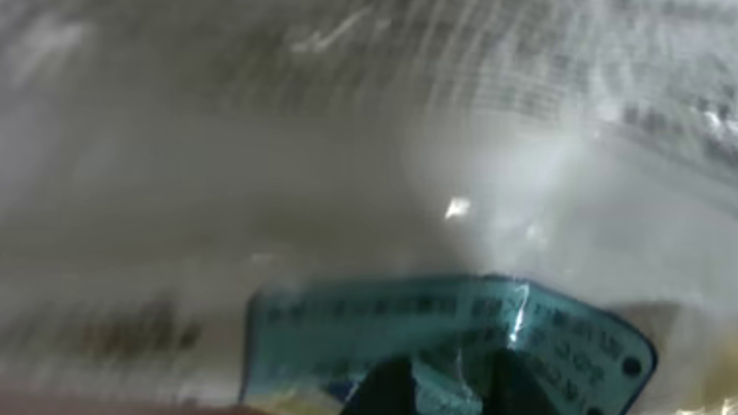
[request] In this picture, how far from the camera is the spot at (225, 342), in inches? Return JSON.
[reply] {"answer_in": 5.4}
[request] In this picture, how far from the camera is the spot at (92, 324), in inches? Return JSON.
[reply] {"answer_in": 5.4}
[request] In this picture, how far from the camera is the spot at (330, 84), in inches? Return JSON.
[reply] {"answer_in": 3.6}
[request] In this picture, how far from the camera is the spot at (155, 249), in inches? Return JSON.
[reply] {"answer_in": 4.7}
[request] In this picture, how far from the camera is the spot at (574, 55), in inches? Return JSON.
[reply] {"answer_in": 3.4}
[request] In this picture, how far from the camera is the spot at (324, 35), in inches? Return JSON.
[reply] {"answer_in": 3.4}
